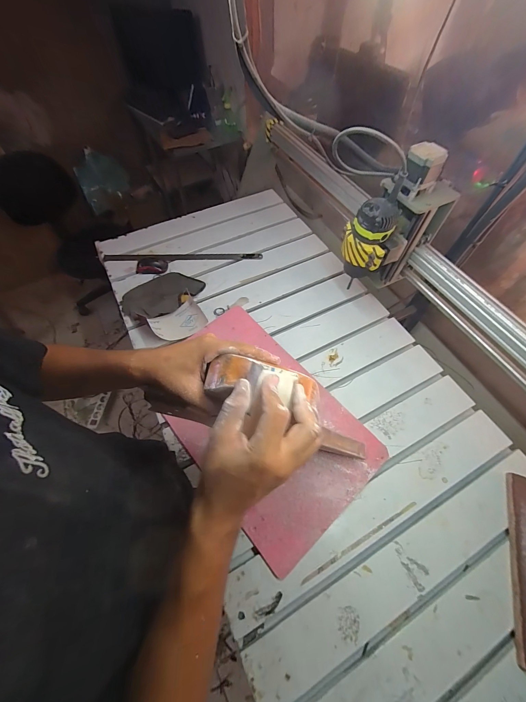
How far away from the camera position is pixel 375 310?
0.808 m

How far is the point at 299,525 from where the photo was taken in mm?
531

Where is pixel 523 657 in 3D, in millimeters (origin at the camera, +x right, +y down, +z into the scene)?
(422, 497, 443)

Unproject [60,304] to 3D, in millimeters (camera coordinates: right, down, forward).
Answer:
(-1297, -295, 1749)

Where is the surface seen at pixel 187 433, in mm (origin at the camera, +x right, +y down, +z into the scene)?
(-169, 185, 612)

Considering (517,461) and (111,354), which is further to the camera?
(517,461)

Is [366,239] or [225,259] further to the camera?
[225,259]

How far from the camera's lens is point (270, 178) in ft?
3.609

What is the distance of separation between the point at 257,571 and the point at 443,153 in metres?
0.821

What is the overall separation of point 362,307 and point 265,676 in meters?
0.804

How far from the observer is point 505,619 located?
0.468 m

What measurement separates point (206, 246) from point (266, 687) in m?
1.032

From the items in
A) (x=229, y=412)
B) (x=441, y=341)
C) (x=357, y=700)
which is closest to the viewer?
(x=229, y=412)

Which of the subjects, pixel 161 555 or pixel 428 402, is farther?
pixel 428 402

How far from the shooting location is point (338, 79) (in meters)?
1.174

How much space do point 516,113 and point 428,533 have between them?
3.515 ft

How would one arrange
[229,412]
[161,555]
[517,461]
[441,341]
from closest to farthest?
[229,412]
[161,555]
[517,461]
[441,341]

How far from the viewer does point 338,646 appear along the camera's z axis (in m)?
0.454

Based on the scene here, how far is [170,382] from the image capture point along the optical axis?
312 mm

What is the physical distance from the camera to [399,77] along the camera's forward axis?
118.0 cm

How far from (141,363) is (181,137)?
1496 mm

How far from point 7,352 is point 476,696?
83.7 cm

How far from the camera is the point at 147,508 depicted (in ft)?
1.139
